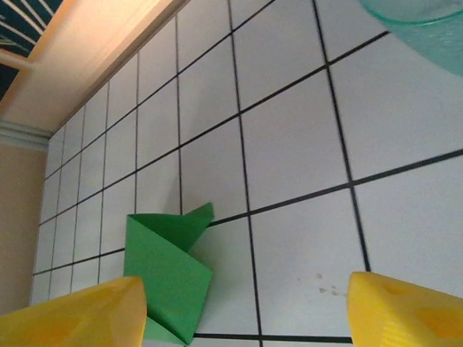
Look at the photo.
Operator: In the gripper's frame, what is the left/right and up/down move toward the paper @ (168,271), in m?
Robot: left by 0.064 metres, down by 0.156 metres
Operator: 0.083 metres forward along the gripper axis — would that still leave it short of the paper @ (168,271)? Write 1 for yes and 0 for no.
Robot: 1
